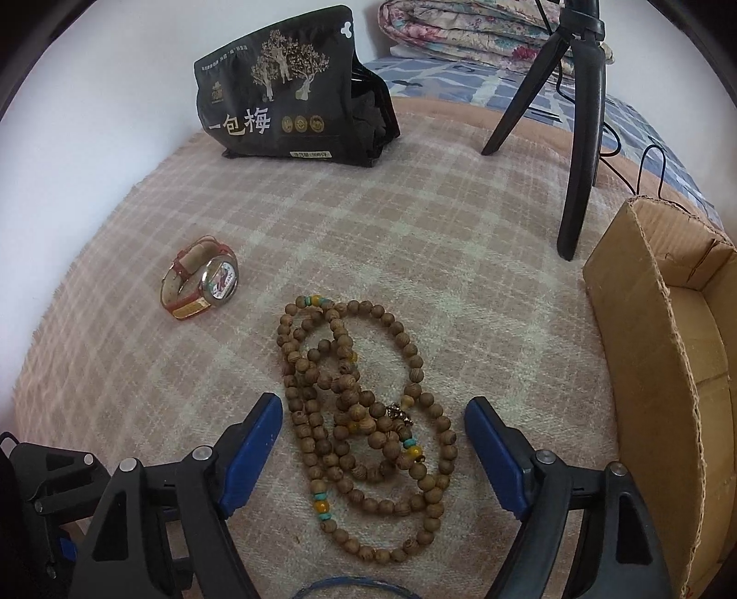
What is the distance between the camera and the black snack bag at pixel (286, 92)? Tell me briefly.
Around 18.2 cm.
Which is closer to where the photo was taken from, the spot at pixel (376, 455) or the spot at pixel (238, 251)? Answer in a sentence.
That's the spot at pixel (376, 455).
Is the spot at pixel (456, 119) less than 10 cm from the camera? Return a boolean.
False
